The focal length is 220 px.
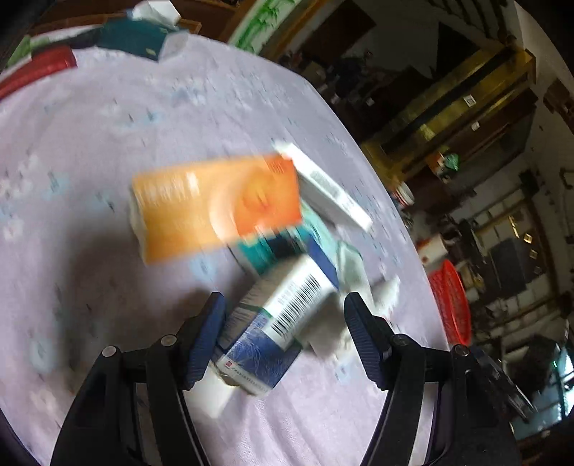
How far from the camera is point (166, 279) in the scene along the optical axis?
0.120 meters

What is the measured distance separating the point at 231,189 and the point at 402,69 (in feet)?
16.545

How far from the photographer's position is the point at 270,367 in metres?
0.097

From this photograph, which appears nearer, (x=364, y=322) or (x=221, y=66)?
(x=364, y=322)

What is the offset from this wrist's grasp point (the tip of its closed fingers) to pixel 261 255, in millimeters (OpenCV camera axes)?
(-16, -24, 18)

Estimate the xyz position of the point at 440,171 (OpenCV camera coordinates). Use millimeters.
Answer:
(1699, -739, 1924)

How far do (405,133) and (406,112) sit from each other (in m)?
0.230

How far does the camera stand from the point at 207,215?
0.110 m

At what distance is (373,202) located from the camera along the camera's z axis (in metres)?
0.345

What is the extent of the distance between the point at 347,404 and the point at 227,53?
616 mm

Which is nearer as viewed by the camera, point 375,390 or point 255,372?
point 255,372

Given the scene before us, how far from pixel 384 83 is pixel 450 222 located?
264.3cm

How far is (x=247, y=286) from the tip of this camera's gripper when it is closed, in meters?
0.033

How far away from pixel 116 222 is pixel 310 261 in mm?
126

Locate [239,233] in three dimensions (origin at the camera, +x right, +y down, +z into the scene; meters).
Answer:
(-0.026, -0.003, 0.123)

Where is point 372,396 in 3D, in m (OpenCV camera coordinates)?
(0.084, 0.153, 0.161)

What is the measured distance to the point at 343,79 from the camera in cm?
239.9

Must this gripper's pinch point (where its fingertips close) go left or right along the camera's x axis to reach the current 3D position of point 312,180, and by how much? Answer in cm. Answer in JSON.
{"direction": "right", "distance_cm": 2.1}

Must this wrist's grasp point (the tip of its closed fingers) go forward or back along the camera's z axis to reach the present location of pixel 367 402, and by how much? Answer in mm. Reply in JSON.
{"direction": "forward", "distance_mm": 24}

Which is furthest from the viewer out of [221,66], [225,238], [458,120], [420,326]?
[458,120]

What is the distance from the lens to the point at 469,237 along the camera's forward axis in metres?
2.586

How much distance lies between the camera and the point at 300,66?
339.5 centimetres

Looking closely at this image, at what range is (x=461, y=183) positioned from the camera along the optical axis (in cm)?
333.9

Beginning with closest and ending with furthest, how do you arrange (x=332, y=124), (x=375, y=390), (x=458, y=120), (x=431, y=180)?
(x=375, y=390), (x=332, y=124), (x=458, y=120), (x=431, y=180)

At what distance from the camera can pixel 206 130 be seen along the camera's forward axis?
0.200 metres

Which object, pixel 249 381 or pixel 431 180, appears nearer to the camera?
pixel 249 381

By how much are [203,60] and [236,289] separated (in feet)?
1.310
